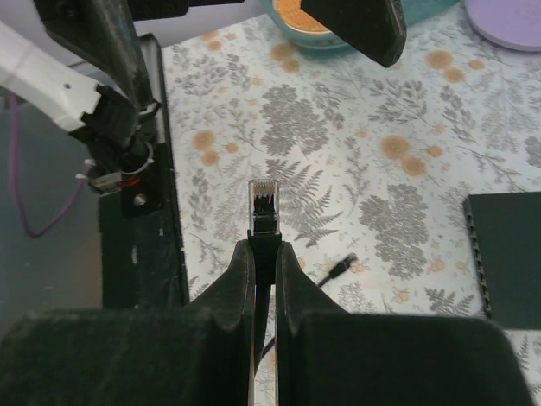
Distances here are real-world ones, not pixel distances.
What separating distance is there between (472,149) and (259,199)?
445mm

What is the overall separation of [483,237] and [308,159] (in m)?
0.252

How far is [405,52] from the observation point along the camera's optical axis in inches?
22.14

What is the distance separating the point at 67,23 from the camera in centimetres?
12.9

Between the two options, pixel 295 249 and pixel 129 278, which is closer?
pixel 295 249

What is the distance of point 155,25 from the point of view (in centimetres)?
69.3

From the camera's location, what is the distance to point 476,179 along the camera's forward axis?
1.480 ft

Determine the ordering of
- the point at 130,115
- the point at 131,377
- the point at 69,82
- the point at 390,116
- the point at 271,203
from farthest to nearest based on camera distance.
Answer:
1. the point at 390,116
2. the point at 130,115
3. the point at 69,82
4. the point at 271,203
5. the point at 131,377

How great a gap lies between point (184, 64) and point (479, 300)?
0.620 meters

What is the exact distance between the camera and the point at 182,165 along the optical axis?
55.8 cm

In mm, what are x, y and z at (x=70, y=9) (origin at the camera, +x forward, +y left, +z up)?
(129, 76, 74)

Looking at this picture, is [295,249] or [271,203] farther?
[295,249]

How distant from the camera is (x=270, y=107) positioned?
22.47 inches

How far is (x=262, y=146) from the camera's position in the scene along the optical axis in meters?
0.541

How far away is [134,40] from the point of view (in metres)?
0.090

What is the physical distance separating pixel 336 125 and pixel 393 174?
0.119 m

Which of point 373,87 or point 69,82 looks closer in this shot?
point 69,82

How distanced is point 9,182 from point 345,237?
612mm

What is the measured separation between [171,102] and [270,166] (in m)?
0.242

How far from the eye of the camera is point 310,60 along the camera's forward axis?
59.6 centimetres

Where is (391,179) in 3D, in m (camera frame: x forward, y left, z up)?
(0.475, -0.170, 0.033)

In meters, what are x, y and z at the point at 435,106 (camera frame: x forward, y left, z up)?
(0.509, -0.250, 0.145)

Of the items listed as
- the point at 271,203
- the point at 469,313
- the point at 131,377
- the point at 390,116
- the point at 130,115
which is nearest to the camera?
the point at 131,377
